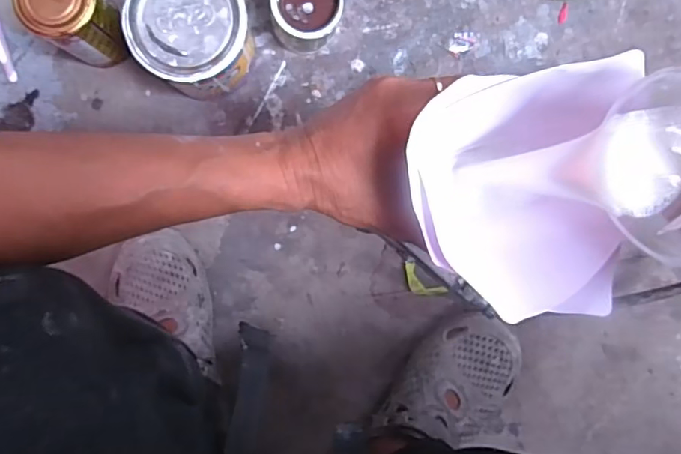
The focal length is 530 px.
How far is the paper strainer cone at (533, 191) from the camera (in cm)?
27.9
